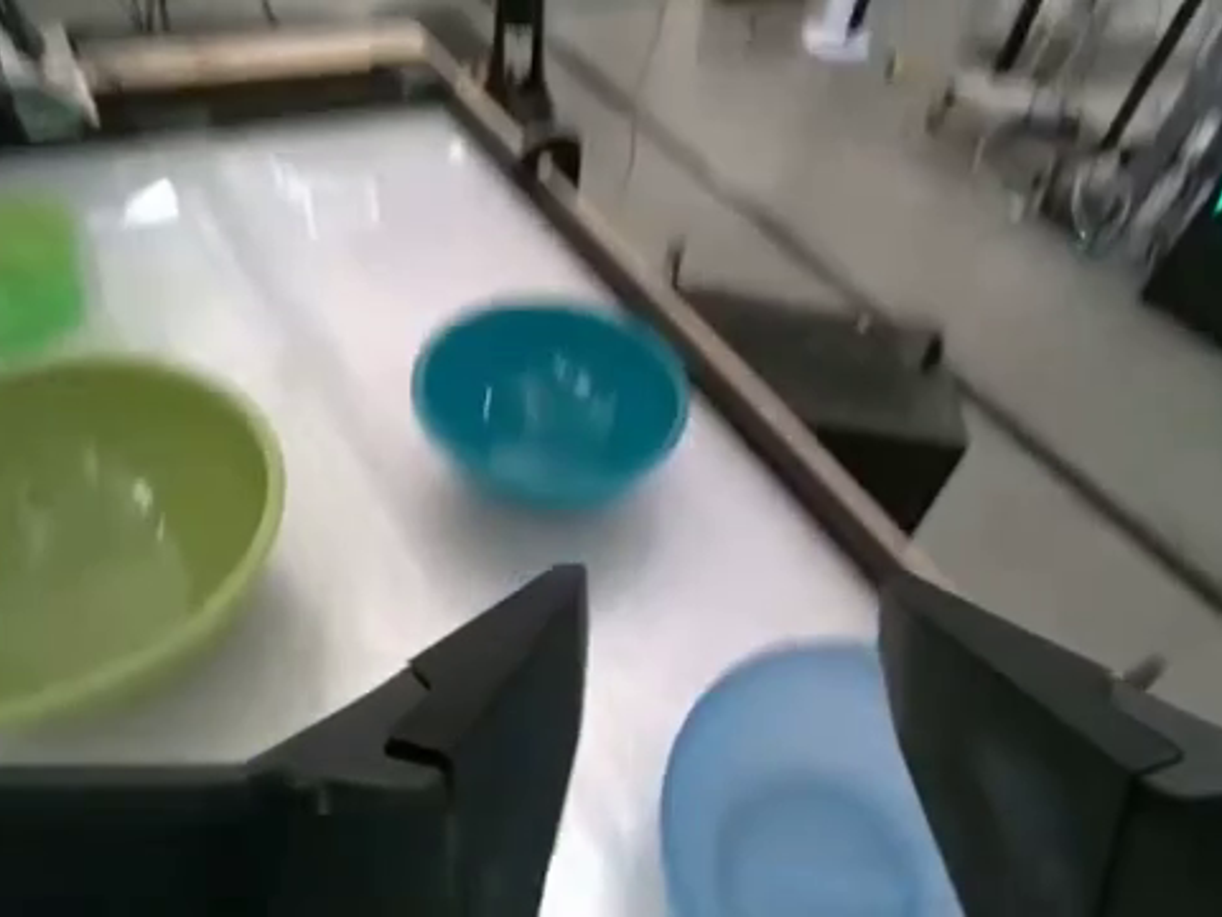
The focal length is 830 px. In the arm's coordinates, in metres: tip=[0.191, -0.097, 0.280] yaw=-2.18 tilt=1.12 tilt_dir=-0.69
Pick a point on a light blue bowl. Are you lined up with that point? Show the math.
Light blue bowl: pixel (808, 790)
Where the gripper would land if lowered vertically: below the picture
Error right in the picture ≈ 0.110 m
Error up in the picture ≈ 0.095 m
Picture right, in the arm's axes = (cos(yaw), sin(yaw)) = (cos(-2.18), sin(-2.18)) = (-0.572, -0.820)
Picture up, in the arm's axes = (-sin(yaw), cos(yaw)) = (0.820, -0.572)
Move = error right * picture right + error up * picture up = 0.110 * (-0.572, -0.820) + 0.095 * (0.820, -0.572) = (0.015, -0.145) m
Target = tip + move = (0.191, -0.097) + (0.015, -0.145) = (0.206, -0.242) m
Distance to move = sqrt(0.015^2 + (-0.145)^2) = 0.146 m
Lined up (within 0.02 m)? 0.146 >= 0.02, so no
